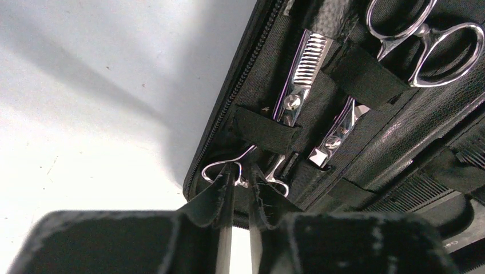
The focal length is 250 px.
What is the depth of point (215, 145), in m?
0.145
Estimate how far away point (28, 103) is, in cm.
14.8
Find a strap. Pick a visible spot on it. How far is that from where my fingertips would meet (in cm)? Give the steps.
Where the fingertips would meet: at (241, 168), depth ≈ 14.9 cm
Strap: at (273, 136), depth ≈ 13.4 cm
Forward = object depth − fingertip depth = 13.4 − 14.9 = -1.5 cm
Right of the fingertips ≈ 1.8 cm
Down from the fingertips ≈ -1.9 cm
Total distance = √(forward² + right² + down²) = √((-1.5)² + 1.8² + (-1.9)²) = 3.0 cm
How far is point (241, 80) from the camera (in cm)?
11.9
